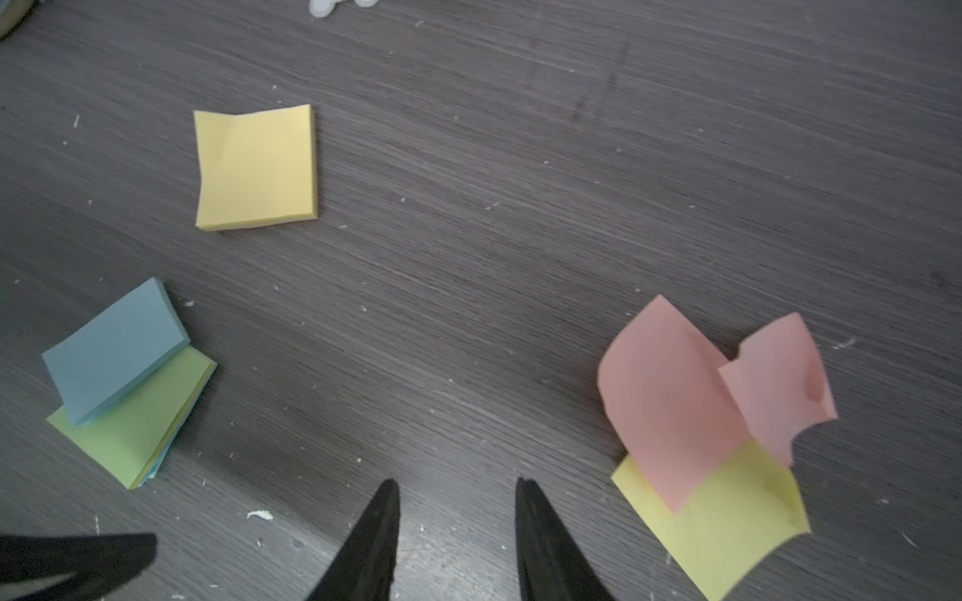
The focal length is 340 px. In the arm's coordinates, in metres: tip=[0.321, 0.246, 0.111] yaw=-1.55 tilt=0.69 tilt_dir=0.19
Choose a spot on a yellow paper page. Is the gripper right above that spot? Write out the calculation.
Yellow paper page: pixel (743, 512)
Where the gripper would land: (488, 439)
Error right in the image ~ 0.125 m
Error up in the image ~ -0.028 m
Image right, in the arm's axes = (cos(yaw), sin(yaw)) = (cos(-1.55), sin(-1.55)) = (0.021, -1.000)
Image up, in the arm's axes = (-sin(yaw), cos(yaw)) = (1.000, 0.021)
Move = error right * image right + error up * image up = 0.125 * (0.021, -1.000) + (-0.028) * (1.000, 0.021) = (-0.025, -0.126) m
Target = tip + move = (0.321, 0.246) + (-0.025, -0.126) = (0.296, 0.120) m
Length of the move = sqrt((-0.025)**2 + (-0.126)**2) = 0.128 m
Lined up (within 0.02 m)? 0.128 >= 0.02, so no
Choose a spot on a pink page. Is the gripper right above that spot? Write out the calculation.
Pink page: pixel (669, 405)
Where the gripper would land: (488, 439)
Error right in the image ~ 0.093 m
Error up in the image ~ 0.019 m
Image right, in the arm's axes = (cos(yaw), sin(yaw)) = (cos(-1.55), sin(-1.55)) = (0.021, -1.000)
Image up, in the arm's axes = (-sin(yaw), cos(yaw)) = (1.000, 0.021)
Move = error right * image right + error up * image up = 0.093 * (0.021, -1.000) + 0.019 * (1.000, 0.021) = (0.021, -0.093) m
Target = tip + move = (0.321, 0.246) + (0.021, -0.093) = (0.342, 0.153) m
Length of the move = sqrt(0.021**2 + (-0.093)**2) = 0.095 m
Lined up (within 0.02 m)? 0.095 >= 0.02, so no
